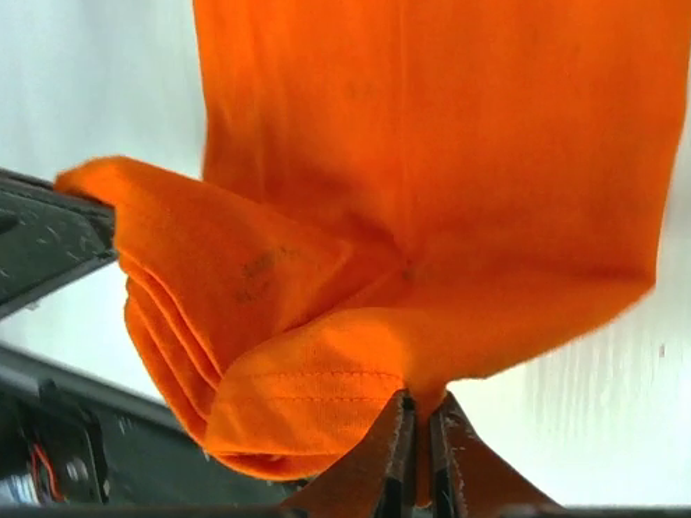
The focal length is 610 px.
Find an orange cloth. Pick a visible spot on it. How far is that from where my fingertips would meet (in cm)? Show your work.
Where the fingertips would meet: pixel (424, 405), depth ≈ 14.9 cm
Orange cloth: pixel (411, 233), depth ≈ 23.4 cm
Ahead = object depth − fingertip depth = 23.4 − 14.9 = 8.5 cm
Right of the fingertips ≈ -0.5 cm
Down from the fingertips ≈ -5.6 cm
Straight-line distance = √(ahead² + right² + down²) = √(8.5² + (-0.5)² + (-5.6)²) = 10.2 cm
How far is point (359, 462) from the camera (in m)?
0.096
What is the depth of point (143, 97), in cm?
29.7
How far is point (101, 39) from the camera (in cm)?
30.1
